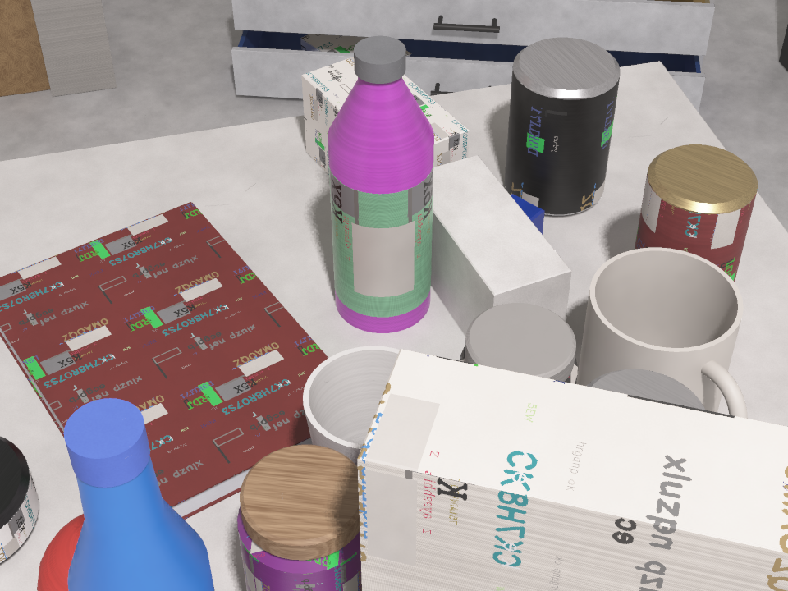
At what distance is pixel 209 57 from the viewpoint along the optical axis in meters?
2.437

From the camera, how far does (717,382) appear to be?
0.705 meters

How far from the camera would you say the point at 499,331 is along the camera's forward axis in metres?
0.666

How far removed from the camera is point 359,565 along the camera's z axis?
0.609 m

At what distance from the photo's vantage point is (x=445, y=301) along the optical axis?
858 millimetres

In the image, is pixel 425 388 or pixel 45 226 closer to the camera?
pixel 425 388

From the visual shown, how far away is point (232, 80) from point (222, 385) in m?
1.667

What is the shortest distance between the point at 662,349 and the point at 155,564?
31.9 centimetres

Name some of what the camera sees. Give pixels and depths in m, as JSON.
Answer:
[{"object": "block", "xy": [488, 247], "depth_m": 0.803}, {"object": "book", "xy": [167, 349], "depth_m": 0.809}]

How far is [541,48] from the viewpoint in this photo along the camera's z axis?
89.1cm

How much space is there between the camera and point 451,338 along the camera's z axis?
0.839 meters

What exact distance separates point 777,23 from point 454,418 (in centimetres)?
223.2

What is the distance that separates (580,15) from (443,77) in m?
0.260

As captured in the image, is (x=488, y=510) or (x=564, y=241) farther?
(x=564, y=241)

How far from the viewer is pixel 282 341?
32.04 inches

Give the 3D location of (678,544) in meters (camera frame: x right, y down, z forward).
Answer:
(0.104, 0.091, 0.463)

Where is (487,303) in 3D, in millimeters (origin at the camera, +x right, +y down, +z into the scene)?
(58, 5, 785)

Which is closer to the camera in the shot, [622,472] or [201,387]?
[622,472]
